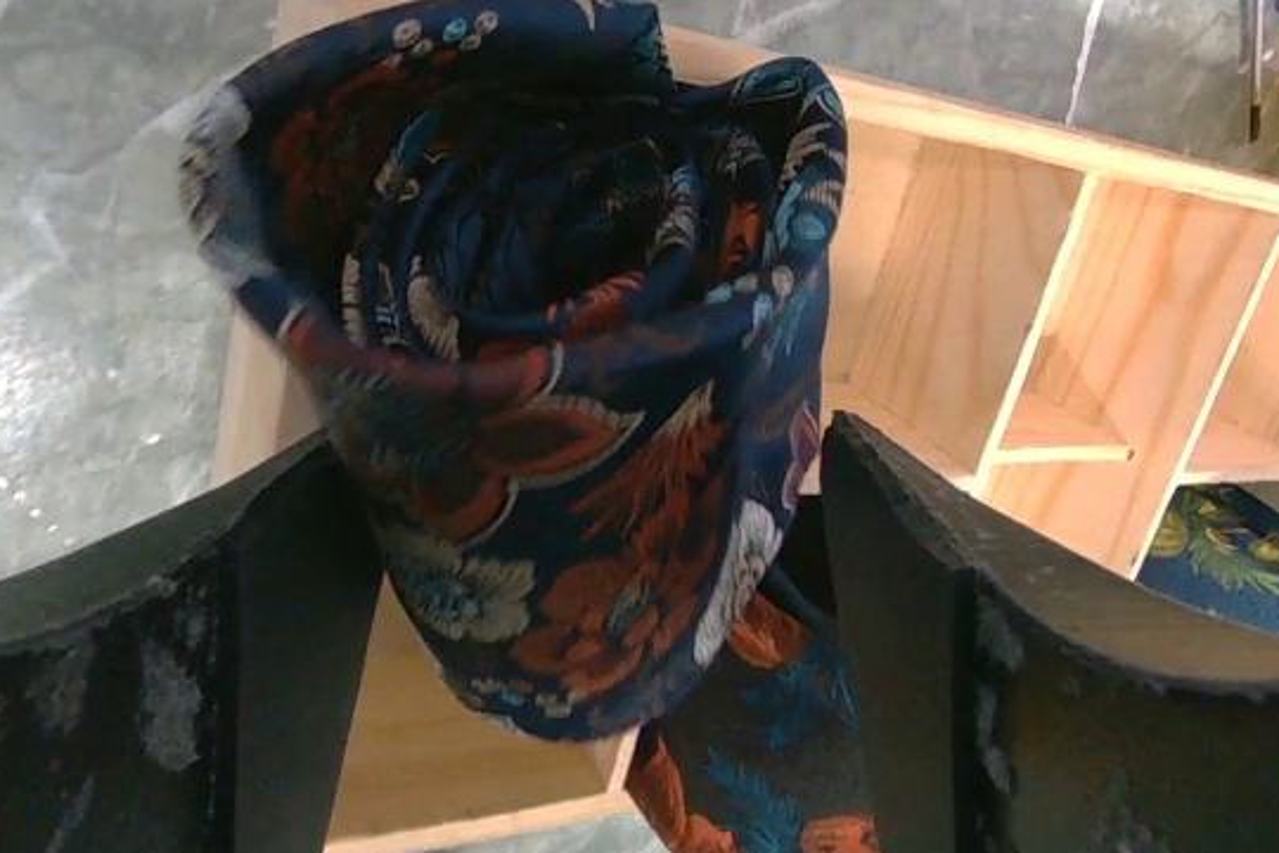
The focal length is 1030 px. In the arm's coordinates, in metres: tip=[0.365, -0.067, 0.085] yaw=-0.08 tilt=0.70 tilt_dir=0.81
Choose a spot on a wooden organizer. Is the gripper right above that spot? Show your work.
Wooden organizer: pixel (1121, 311)
Going straight down, the gripper lands at: (606, 427)
Error right in the image: about 0.186 m
Error up in the image: about -0.032 m, after correcting for the viewing angle (in raw pixels, the point is above the landing spot)
Image right, in the arm's axes = (cos(yaw), sin(yaw)) = (cos(-0.08), sin(-0.08)) = (0.997, -0.080)
Image up, in the arm's axes = (-sin(yaw), cos(yaw)) = (0.080, 0.997)
Move = error right * image right + error up * image up = 0.186 * (0.997, -0.080) + (-0.032) * (0.080, 0.997) = (0.183, -0.047) m
Goal = tip + move = (0.365, -0.067) + (0.183, -0.047) = (0.548, -0.114) m
Length of the move = sqrt(0.183^2 + (-0.047)^2) = 0.189 m
Lined up (within 0.02 m)? 0.189 >= 0.02, so no
